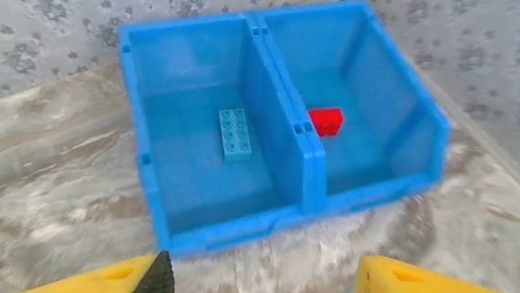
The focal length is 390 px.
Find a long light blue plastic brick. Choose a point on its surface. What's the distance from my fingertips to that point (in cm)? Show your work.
Where the fingertips would meet: at (261, 277), depth ≈ 9.3 cm
Long light blue plastic brick: at (234, 130), depth ≈ 47.0 cm
Forward = object depth − fingertip depth = 47.0 − 9.3 = 37.7 cm
Right of the fingertips ≈ -2.7 cm
Down from the fingertips ≈ -3.5 cm
Distance = √(forward² + right² + down²) = √(37.7² + (-2.7)² + (-3.5)²) = 38.0 cm
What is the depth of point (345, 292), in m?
0.401
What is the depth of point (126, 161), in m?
0.456
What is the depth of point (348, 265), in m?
0.417
